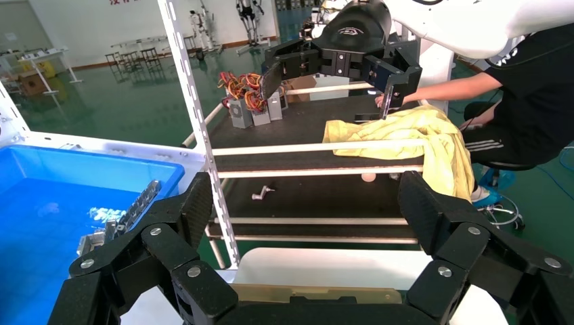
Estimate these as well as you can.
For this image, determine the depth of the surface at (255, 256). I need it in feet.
2.7 ft
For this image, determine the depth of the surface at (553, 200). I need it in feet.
6.4 ft
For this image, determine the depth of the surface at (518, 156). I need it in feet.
4.0 ft
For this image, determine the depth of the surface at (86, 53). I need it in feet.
18.3 ft
